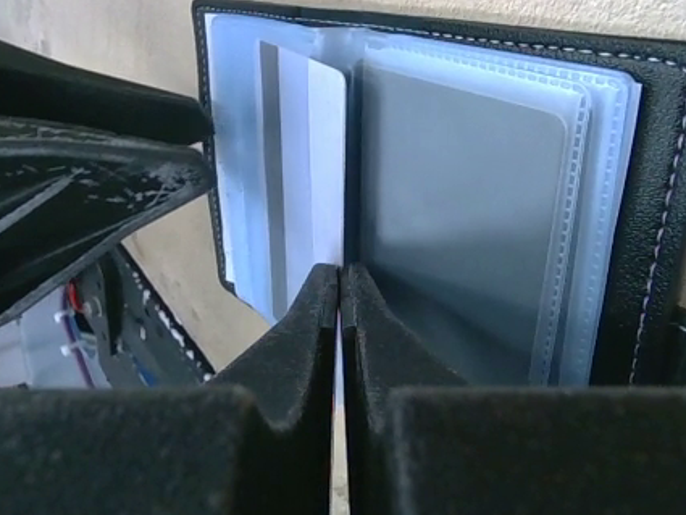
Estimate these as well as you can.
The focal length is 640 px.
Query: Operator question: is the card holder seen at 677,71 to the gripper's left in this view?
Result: nope
